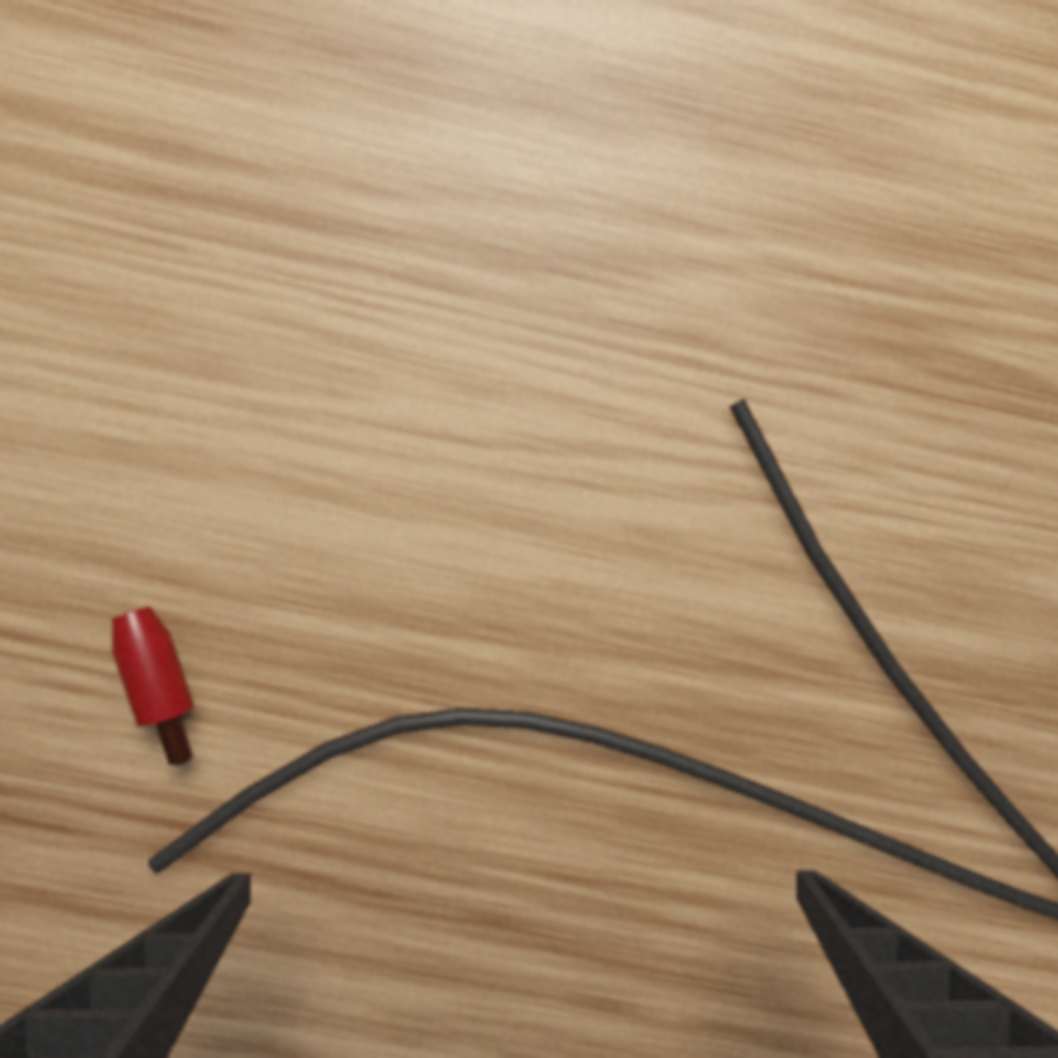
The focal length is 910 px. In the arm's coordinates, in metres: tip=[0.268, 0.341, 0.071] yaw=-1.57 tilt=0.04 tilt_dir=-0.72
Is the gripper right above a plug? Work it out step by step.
Plug: pixel (153, 679)
Spot straight below the gripper: (521, 792)
Error right in the image ≈ -0.078 m
Error up in the image ≈ 0.030 m
Image right, in the arm's axes = (cos(yaw), sin(yaw)) = (cos(-1.57), sin(-1.57)) = (0.001, -1.000)
Image up, in the arm's axes = (-sin(yaw), cos(yaw)) = (1.000, 0.001)
Move = error right · image right + error up · image up = -0.078 · (0.001, -1.000) + 0.030 · (1.000, 0.001) = (0.030, 0.078) m
New position = tip + move = (0.268, 0.341) + (0.030, 0.078) = (0.298, 0.419) m
Length of the move = √(0.030² + 0.078²) = 0.084 m
Lined up (within 0.02 m)? 0.084 ≥ 0.02, so no
